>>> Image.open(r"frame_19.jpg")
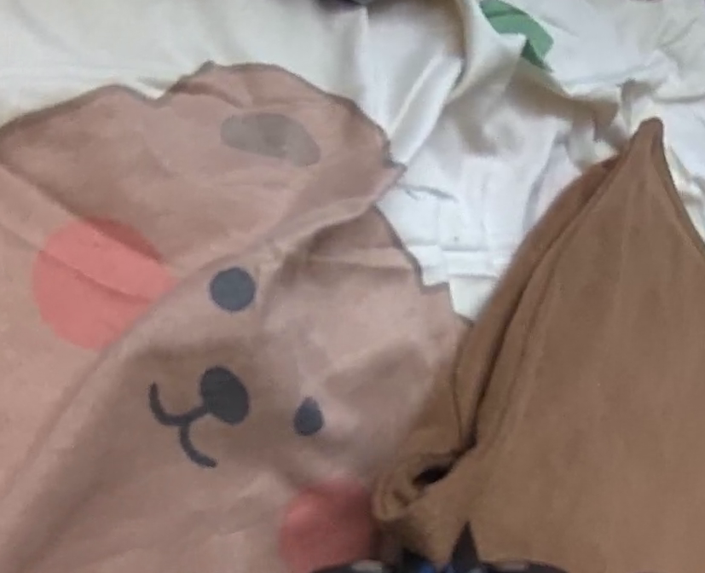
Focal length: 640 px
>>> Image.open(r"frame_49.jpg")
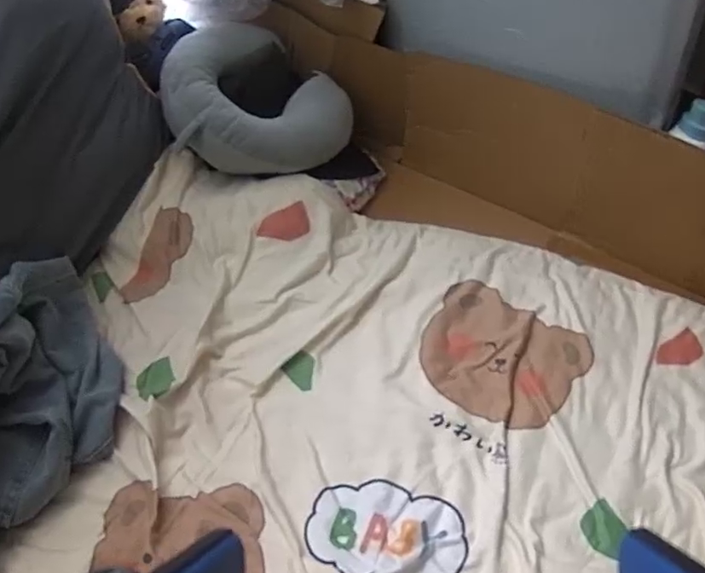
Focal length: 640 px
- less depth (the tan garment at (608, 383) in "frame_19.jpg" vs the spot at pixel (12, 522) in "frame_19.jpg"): the spot at pixel (12, 522) in "frame_19.jpg"
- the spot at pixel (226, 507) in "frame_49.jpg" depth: 622 mm
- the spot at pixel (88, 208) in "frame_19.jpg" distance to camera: 155 mm
